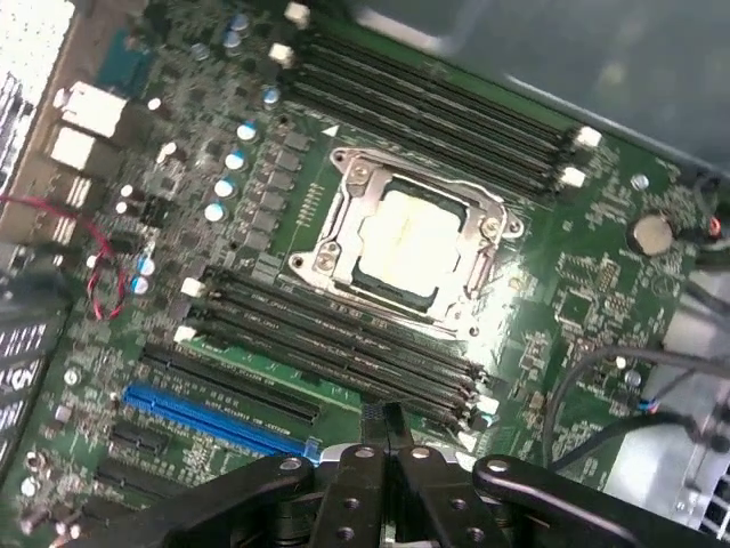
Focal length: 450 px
Now find how far the CPU socket at (406,241) is from the point at (40,367). Report lengths in millimeters. Number only. -> 187
So how far away from us is the CPU socket at (406,241) in this picture (millimeters)? Number only. -> 217
Guess how far the point at (589,307) is from the lens. Report lengths in millimeters. Number only. -> 229
